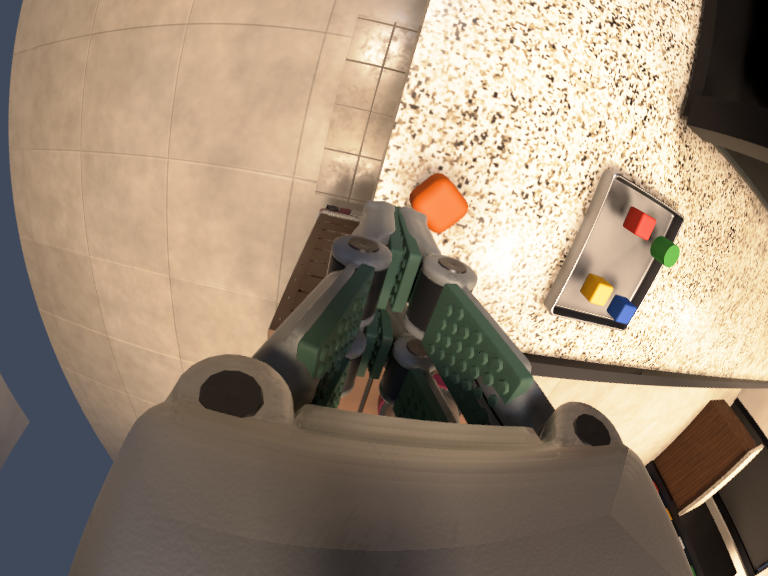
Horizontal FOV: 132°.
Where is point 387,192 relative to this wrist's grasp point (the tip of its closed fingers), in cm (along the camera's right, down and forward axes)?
(0.5, -11.6, 27.9)

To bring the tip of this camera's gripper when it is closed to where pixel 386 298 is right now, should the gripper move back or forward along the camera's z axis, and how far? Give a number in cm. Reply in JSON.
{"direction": "back", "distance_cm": 3.1}

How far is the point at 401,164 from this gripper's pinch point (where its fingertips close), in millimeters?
301

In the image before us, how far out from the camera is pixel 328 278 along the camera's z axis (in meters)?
0.078

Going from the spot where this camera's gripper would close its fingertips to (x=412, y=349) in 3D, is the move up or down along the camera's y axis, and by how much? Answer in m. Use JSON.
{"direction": "down", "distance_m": 0.023}

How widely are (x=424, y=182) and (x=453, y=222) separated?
0.060 metres

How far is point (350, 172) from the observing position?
49.78 inches

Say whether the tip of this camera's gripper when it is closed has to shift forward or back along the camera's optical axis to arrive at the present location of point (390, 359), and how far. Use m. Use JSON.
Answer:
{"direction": "back", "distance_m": 0.024}

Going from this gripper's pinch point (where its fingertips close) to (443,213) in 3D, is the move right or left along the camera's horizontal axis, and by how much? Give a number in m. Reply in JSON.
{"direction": "right", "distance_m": 0.068}

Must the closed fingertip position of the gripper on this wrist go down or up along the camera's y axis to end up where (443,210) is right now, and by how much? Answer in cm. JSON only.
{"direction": "up", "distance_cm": 8.3}

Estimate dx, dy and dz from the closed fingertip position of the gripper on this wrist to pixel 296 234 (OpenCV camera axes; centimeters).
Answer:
(-37.7, -22.7, 126.8)

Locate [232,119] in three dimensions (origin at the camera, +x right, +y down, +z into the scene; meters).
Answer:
(-0.607, -0.675, 1.129)

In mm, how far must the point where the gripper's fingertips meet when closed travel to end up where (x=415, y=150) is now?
303

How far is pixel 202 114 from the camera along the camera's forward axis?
1.104m

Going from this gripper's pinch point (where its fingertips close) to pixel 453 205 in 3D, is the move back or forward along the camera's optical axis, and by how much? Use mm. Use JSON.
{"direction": "forward", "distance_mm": 233}

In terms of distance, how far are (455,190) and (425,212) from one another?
4.3cm

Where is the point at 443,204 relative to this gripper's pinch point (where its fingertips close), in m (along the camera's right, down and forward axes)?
(0.067, -0.089, 0.232)

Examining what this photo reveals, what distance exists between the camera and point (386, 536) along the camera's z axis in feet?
0.083

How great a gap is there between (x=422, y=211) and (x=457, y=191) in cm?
4.6

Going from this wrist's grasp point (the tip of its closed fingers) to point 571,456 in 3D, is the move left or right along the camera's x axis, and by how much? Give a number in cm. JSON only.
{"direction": "right", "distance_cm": 2.8}
